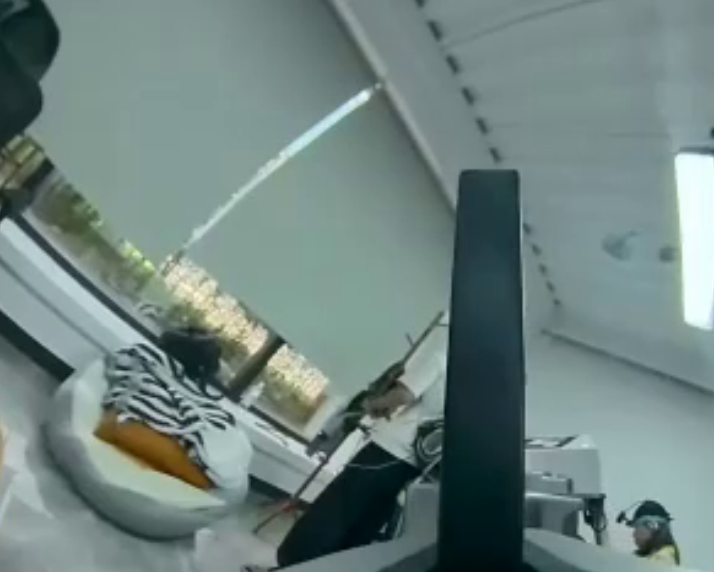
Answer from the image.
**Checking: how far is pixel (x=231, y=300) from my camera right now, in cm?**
241.6

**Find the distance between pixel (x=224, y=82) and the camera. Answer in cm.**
213.8

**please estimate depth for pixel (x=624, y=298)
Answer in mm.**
2522

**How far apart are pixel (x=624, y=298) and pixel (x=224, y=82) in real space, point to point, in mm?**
3247

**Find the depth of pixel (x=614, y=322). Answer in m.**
2.811

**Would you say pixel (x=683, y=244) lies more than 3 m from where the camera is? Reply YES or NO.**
NO

